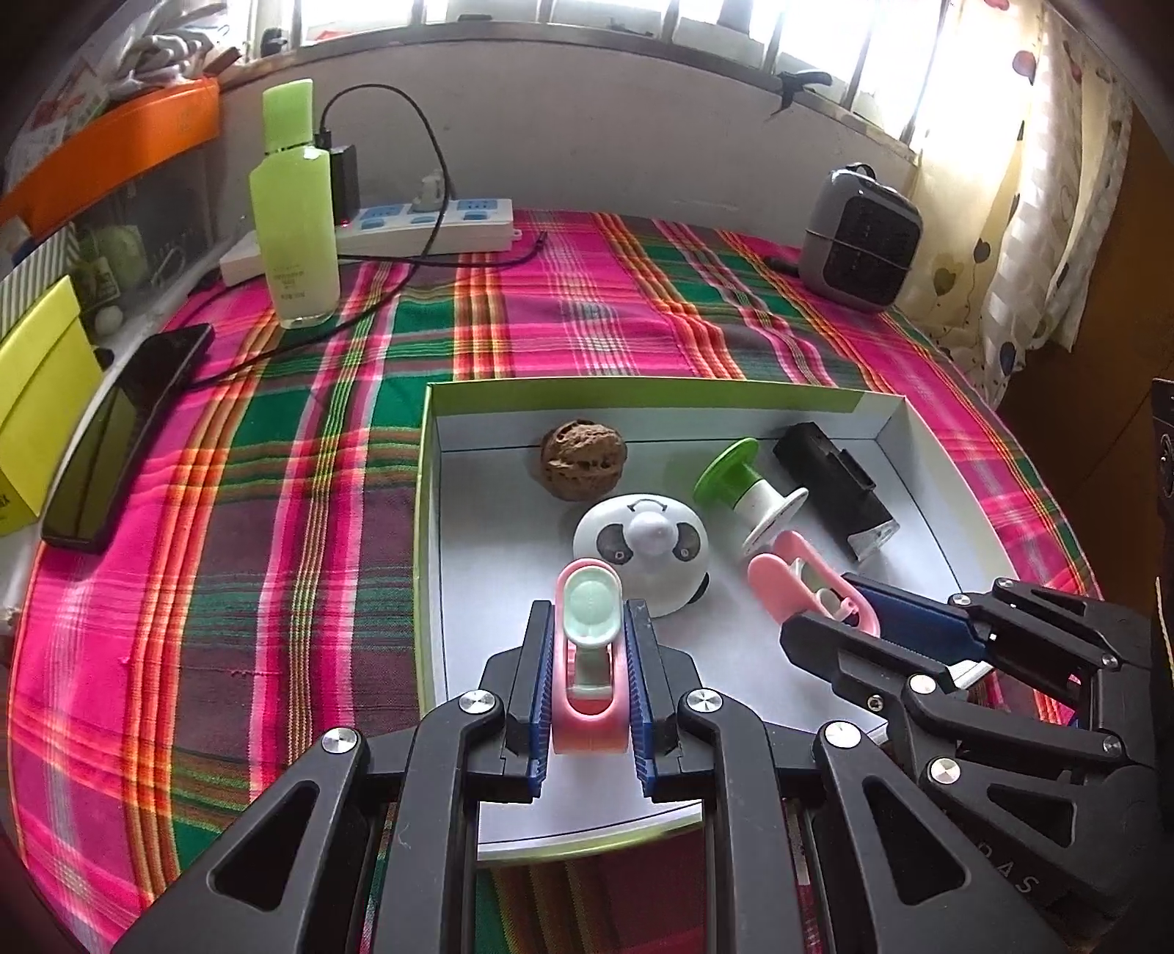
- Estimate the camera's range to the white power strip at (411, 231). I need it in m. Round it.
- 0.27 m
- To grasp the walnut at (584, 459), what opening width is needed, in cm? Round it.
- 3 cm
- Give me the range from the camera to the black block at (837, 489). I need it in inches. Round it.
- 7 in
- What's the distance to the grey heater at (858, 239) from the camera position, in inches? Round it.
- 12 in
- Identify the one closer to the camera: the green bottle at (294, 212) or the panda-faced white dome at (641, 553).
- the panda-faced white dome
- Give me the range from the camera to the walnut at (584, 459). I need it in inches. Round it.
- 6 in
